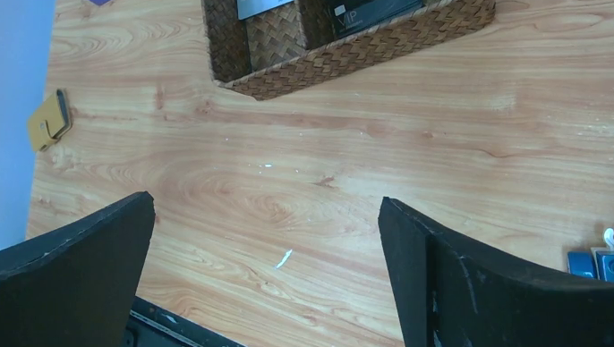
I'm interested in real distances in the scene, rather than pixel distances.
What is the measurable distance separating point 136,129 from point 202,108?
131 mm

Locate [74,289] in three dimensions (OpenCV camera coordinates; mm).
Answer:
(-57, 28, 90)

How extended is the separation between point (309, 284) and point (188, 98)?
285mm

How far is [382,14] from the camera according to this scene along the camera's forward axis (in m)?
0.365

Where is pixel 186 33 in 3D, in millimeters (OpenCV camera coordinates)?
(-166, -192, 507)

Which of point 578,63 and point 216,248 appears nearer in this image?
point 578,63

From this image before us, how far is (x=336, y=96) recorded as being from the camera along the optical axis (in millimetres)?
404

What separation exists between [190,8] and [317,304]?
0.413 m

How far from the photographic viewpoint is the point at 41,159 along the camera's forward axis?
66.5 cm

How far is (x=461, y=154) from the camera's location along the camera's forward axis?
13.71 inches

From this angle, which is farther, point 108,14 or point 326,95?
point 108,14

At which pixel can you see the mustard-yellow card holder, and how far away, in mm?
[49,121], 629 mm

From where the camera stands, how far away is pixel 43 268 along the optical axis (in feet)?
0.259

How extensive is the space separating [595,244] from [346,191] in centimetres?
20.1

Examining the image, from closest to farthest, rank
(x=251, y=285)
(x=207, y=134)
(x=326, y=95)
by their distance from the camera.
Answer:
(x=326, y=95), (x=251, y=285), (x=207, y=134)

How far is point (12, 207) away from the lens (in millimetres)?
707

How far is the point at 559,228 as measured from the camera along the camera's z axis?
0.315m

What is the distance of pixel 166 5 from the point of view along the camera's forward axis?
52.8cm
